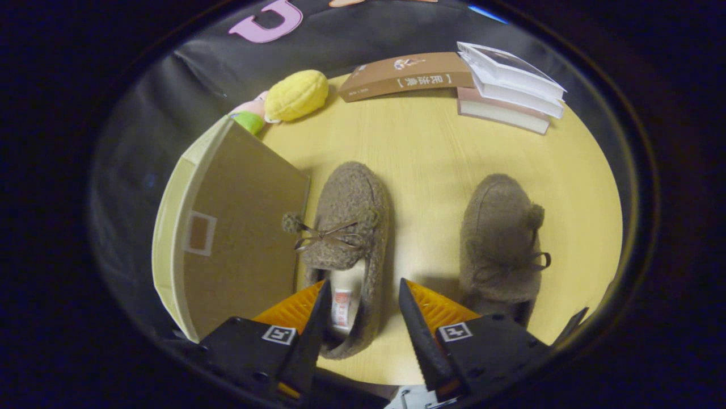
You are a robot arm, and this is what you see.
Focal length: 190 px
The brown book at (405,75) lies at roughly 9 inches from the camera.
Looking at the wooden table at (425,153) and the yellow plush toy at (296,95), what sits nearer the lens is the wooden table.
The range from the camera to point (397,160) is 10 inches.
